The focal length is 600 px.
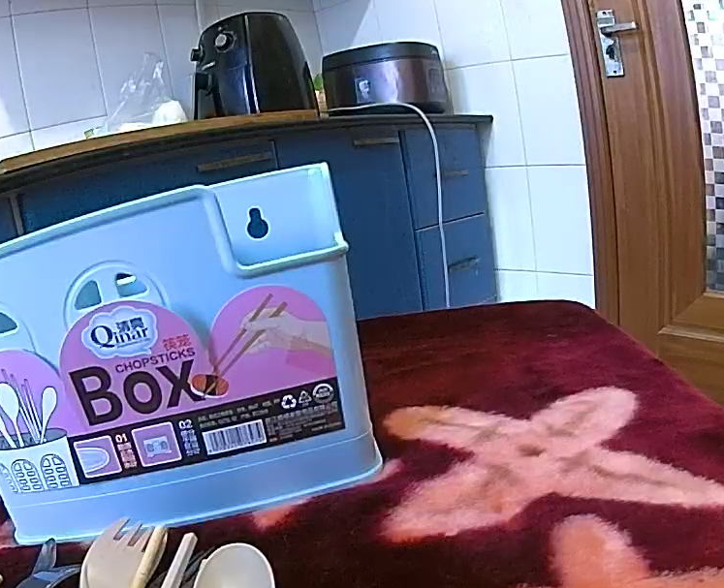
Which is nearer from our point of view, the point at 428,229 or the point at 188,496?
the point at 188,496

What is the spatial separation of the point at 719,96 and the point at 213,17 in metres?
1.290

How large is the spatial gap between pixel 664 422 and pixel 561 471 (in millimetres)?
74

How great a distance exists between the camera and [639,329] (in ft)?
4.818

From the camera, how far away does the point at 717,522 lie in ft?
0.568

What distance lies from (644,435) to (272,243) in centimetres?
20.0

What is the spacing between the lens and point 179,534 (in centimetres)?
22.2

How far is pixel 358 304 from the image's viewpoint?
1.200m

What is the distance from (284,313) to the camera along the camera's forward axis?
0.780 ft

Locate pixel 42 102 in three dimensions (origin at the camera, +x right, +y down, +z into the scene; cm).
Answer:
(-68.6, -47.4, 115.1)

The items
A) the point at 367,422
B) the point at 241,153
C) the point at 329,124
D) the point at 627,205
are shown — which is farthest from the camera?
the point at 627,205

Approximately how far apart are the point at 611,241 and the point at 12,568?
59.25 inches

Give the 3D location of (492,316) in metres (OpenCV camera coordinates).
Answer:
(0.107, 0.016, 0.484)

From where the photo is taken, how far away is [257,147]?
0.983 m

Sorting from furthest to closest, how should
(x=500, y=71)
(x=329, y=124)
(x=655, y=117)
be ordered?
(x=500, y=71) > (x=655, y=117) > (x=329, y=124)

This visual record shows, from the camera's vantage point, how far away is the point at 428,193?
4.554 ft

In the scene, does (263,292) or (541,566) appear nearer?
(541,566)

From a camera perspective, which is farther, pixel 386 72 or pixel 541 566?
pixel 386 72

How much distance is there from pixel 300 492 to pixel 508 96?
149.4cm

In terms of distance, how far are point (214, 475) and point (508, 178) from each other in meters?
1.489

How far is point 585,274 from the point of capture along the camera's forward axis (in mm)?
1534

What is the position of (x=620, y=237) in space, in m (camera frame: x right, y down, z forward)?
(0.662, -0.176, 1.443)

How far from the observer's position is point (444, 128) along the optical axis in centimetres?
144.3
